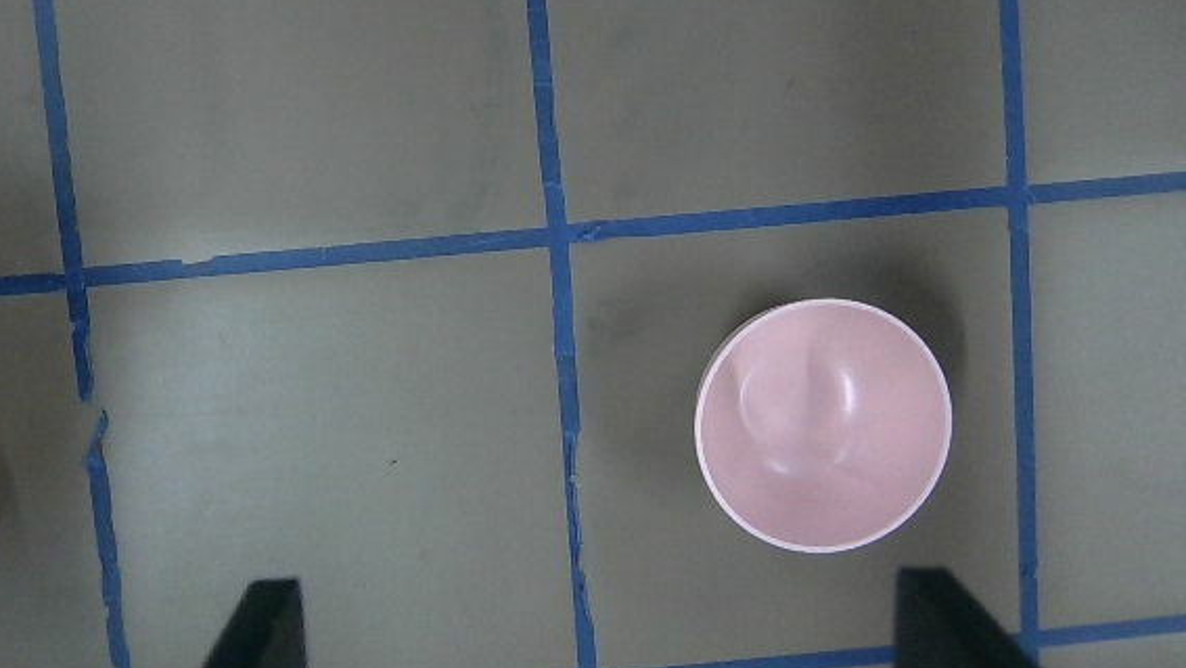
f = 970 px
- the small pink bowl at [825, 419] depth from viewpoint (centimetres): 50.1
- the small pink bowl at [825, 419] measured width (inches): 4.6
